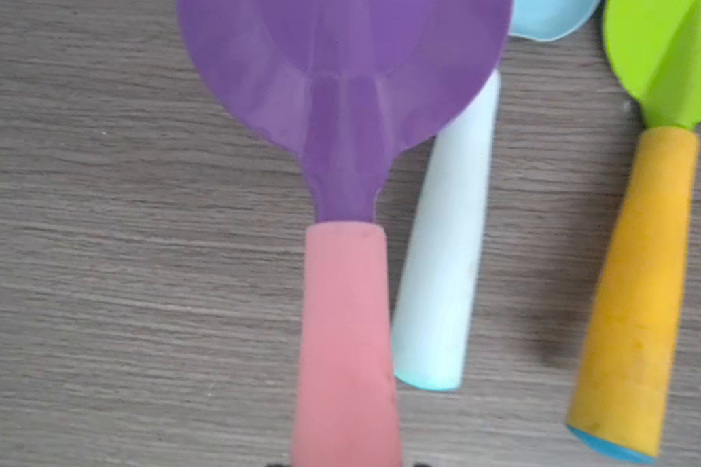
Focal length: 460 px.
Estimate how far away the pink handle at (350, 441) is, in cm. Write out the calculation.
Actual span ≈ 1.7 cm
Endpoints: (292, 441), (400, 441)
Span in the image = 400 - 292 = 108 px
Depth = focal length * actual span / span in the image = 460 * 1.7 / 108 = 7.2 cm
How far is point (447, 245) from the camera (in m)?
0.15
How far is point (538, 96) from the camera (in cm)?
16.7
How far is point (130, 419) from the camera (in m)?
0.18
